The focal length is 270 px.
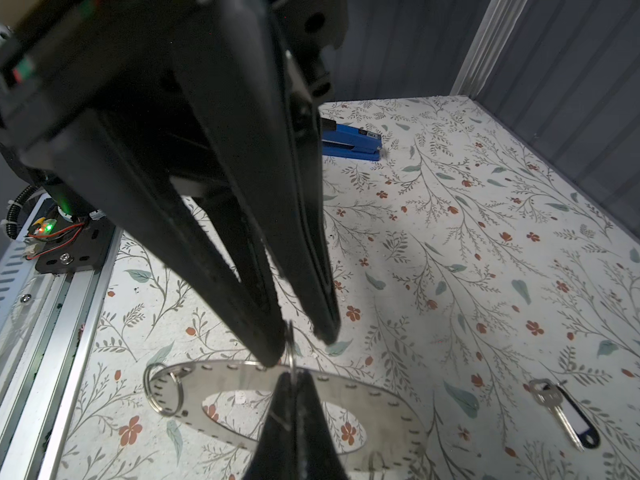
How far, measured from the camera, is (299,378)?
8.8 centimetres

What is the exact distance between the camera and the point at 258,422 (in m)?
0.235

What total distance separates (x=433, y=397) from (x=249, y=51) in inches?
11.84

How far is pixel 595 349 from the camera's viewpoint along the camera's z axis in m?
0.317

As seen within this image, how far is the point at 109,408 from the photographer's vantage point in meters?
0.225

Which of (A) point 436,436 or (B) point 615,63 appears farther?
(B) point 615,63

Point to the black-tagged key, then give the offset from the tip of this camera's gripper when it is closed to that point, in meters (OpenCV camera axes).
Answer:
(567,411), offset (0.235, 0.099, 0.178)

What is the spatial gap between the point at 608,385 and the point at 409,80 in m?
0.617

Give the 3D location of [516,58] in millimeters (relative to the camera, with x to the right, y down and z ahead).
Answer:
(408, -357, 597)

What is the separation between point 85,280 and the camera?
11.41 inches

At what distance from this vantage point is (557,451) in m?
0.255

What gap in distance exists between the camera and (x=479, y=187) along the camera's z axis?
465 mm

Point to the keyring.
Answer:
(588, 438)

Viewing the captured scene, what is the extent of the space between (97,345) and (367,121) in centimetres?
55.0

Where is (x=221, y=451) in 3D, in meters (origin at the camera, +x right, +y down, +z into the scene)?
(-0.082, 0.163, 0.219)

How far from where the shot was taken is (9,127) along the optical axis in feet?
0.195

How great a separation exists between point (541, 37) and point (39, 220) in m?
0.887

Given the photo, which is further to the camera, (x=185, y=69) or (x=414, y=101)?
(x=414, y=101)

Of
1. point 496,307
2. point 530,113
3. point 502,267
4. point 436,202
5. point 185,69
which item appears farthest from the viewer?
point 530,113
